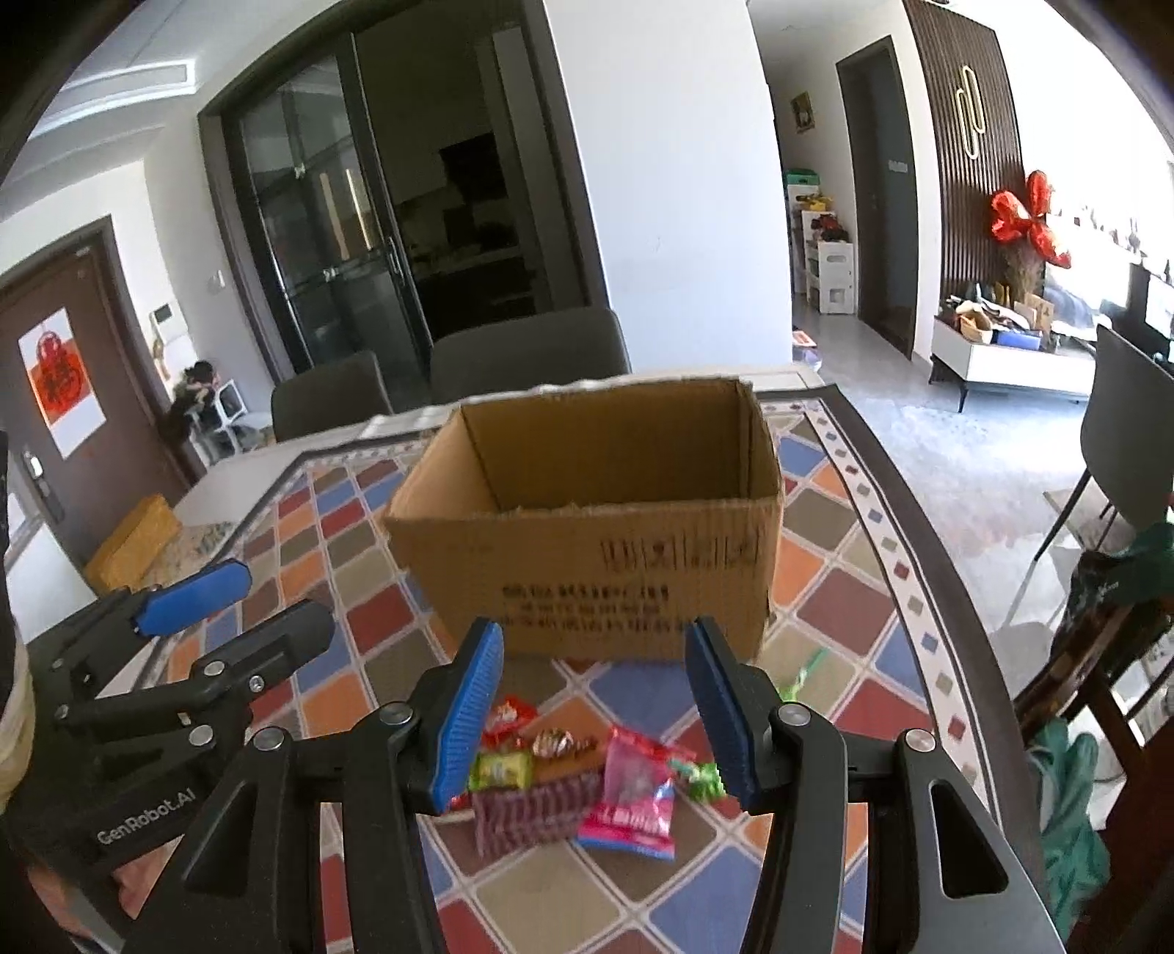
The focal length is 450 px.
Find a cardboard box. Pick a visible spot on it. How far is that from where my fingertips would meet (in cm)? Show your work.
Where the fingertips would meet: at (597, 630), depth ~ 12.9 cm
Cardboard box: at (593, 521), depth ~ 22.4 cm
Forward = object depth - fingertip depth = 22.4 - 12.9 = 9.5 cm
Right of the fingertips ~ -0.1 cm
Down from the fingertips ~ -2.9 cm
Distance = sqrt(forward**2 + right**2 + down**2) = sqrt(9.5**2 + (-0.1)**2 + (-2.9)**2) = 9.9 cm
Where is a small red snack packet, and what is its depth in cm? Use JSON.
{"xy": [633, 813], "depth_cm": 20.5}
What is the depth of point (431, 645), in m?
0.36
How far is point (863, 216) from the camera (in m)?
2.34
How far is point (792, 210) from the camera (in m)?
2.92
